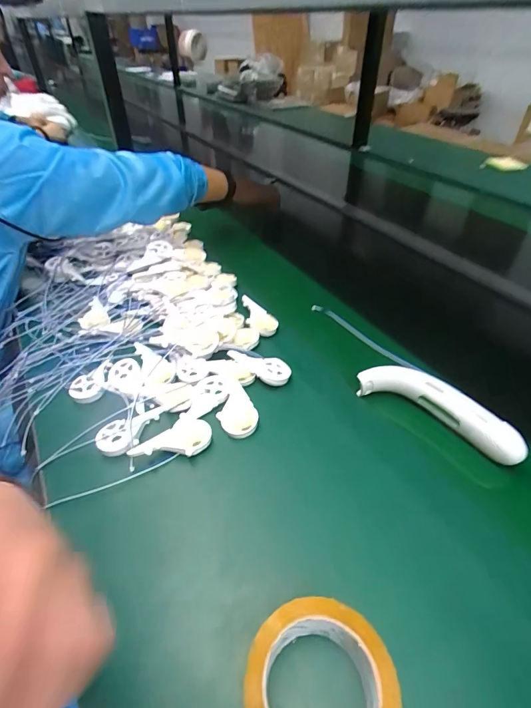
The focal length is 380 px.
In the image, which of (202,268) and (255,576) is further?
(202,268)

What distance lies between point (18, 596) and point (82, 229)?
66.2 cm

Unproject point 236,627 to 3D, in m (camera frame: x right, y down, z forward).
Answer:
(-0.025, 0.233, 0.324)

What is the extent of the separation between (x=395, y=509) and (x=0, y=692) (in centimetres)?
36.9

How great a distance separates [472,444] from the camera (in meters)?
0.47

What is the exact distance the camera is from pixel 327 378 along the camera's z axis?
538mm

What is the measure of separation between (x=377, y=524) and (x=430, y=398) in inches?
6.90

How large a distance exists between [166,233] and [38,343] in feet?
1.21

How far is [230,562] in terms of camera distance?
0.37m

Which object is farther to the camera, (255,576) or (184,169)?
(184,169)

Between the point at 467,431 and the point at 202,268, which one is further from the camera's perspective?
the point at 202,268

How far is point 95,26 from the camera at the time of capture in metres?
0.97

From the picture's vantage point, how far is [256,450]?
457 mm

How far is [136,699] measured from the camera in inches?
11.50

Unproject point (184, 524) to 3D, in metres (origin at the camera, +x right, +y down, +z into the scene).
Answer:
(-0.084, 0.177, 0.396)

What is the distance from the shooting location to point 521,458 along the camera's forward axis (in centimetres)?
42.9

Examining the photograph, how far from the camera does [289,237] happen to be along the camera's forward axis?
137.8cm

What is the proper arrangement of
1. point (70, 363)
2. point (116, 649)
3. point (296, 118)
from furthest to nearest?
point (296, 118), point (70, 363), point (116, 649)

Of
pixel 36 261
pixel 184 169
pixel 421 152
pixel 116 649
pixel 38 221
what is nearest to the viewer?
pixel 116 649

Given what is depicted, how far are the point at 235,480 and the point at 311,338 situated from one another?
27.5cm

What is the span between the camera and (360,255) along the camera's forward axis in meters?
1.30

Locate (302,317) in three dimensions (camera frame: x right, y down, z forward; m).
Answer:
(0.068, -0.068, 0.698)

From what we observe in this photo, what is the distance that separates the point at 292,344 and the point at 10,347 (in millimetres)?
503
